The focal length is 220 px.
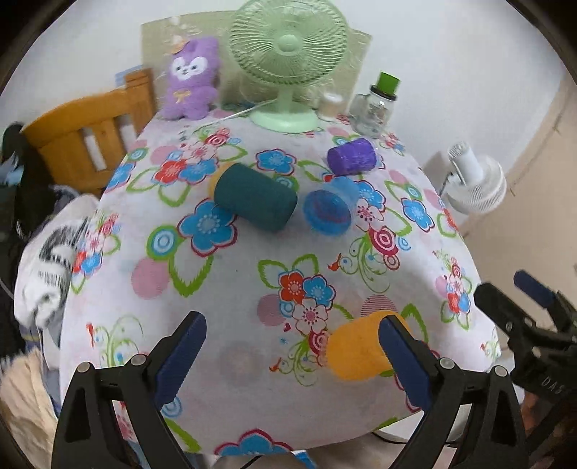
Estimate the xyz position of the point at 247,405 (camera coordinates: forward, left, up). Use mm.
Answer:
(172, 42, -171)

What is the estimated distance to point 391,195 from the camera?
1.310ft

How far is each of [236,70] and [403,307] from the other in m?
0.65

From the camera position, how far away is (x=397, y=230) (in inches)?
13.59

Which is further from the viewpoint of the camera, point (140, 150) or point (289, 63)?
point (140, 150)

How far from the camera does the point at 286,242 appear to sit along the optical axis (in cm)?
29.5

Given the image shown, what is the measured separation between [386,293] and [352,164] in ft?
0.74

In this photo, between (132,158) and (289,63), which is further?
(132,158)

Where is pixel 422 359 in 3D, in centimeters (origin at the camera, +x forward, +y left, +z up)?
(6.5, -5.3, -4.8)

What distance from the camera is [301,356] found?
212 mm

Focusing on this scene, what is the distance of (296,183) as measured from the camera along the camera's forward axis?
365mm

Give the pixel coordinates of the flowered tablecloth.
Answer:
(231, 289)

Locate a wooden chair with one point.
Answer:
(109,135)

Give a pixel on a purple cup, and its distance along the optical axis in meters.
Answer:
(352, 156), 0.363 meters

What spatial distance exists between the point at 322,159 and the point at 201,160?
233 millimetres

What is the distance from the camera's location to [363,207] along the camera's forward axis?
0.36 metres

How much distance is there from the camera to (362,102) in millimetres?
487

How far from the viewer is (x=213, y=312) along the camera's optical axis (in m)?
0.23

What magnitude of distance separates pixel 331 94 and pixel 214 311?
0.57 metres

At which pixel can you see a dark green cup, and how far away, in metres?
[254,196], 0.268 metres

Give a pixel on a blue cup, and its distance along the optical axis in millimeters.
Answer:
(330, 208), 335 millimeters

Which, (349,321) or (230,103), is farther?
(230,103)

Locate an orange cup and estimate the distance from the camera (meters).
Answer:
[357, 346], 0.159 meters
